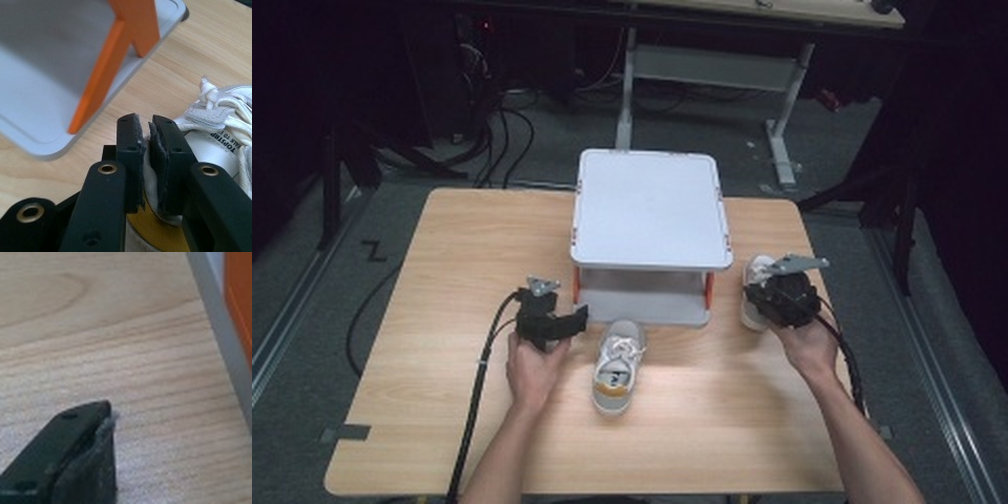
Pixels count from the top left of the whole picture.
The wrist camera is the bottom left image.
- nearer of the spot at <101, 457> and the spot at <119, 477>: the spot at <101, 457>
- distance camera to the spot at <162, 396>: 12.2 cm
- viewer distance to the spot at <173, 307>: 14.0 cm
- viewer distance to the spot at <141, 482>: 10.9 cm
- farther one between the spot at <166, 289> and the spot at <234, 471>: the spot at <166, 289>
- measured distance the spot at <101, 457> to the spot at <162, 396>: 4.0 cm
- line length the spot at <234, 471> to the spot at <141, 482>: 2.2 cm
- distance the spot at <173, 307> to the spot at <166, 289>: 0.7 cm
